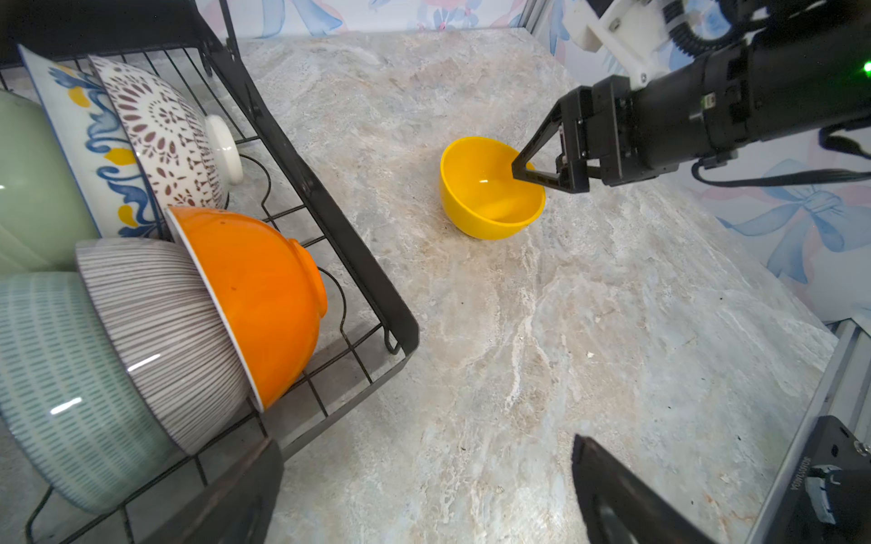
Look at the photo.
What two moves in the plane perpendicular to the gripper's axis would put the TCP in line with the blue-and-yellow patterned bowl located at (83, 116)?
Left: 17.4 centimeters, then up: 8.7 centimeters.
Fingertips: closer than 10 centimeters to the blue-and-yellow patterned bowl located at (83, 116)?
No.
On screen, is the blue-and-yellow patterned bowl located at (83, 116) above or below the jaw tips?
Above.
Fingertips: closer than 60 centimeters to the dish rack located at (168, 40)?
Yes.
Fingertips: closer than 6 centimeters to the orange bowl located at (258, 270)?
No.
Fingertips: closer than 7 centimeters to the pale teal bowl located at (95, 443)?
No.
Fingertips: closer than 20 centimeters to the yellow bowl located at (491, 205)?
No.
